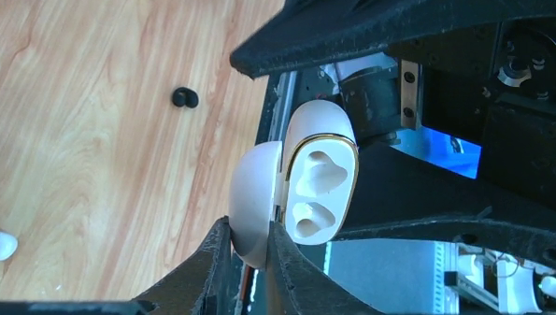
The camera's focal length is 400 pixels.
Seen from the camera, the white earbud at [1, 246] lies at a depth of 10.1in.
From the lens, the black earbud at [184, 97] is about 15.9in away.
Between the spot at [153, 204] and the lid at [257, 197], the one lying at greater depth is the spot at [153, 204].
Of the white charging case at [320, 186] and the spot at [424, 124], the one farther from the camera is the spot at [424, 124].
